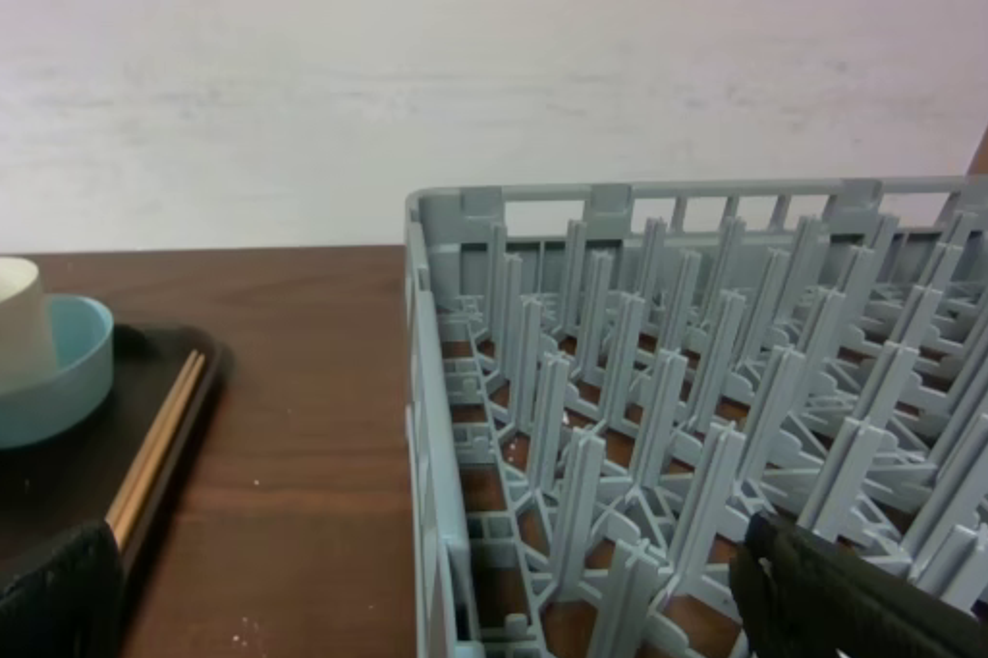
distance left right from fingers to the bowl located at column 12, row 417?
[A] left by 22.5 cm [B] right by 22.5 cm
A
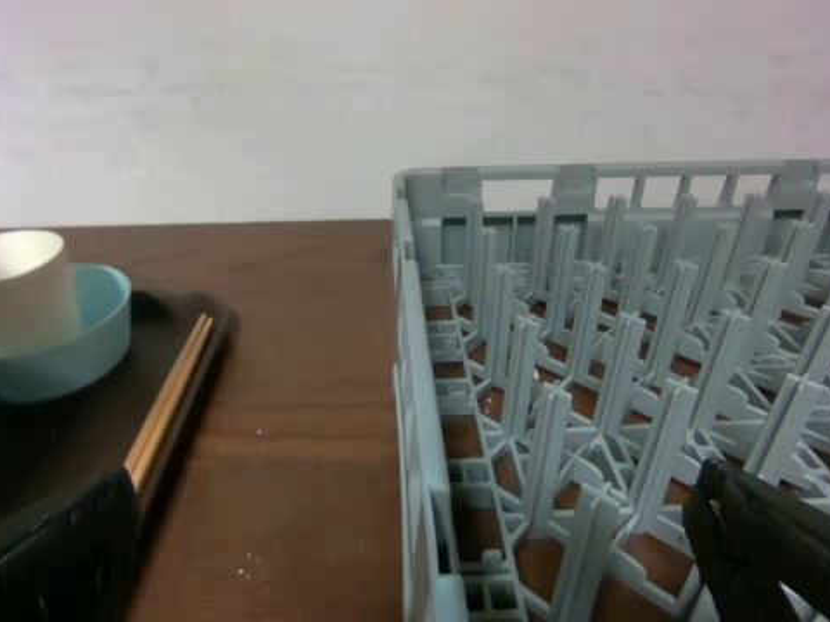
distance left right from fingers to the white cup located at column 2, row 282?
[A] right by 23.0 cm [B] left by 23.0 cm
B
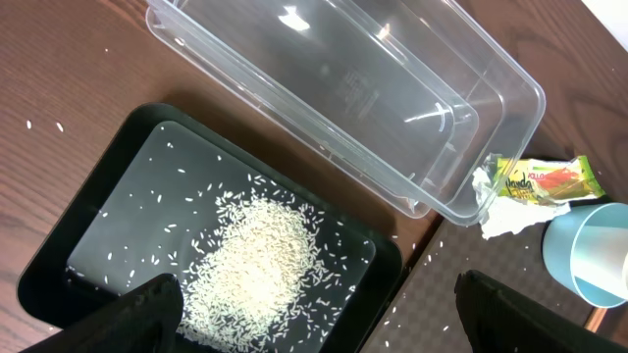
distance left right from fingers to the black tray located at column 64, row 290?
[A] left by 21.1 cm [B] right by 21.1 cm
A
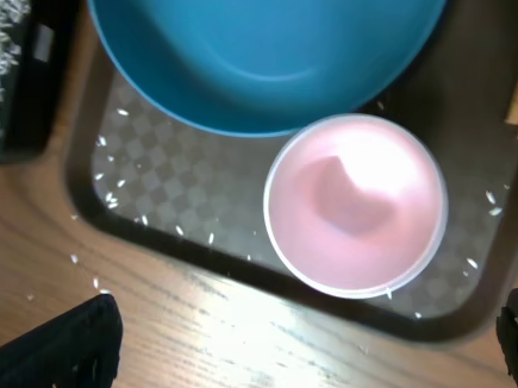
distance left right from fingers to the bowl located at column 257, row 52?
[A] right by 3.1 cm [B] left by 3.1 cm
B
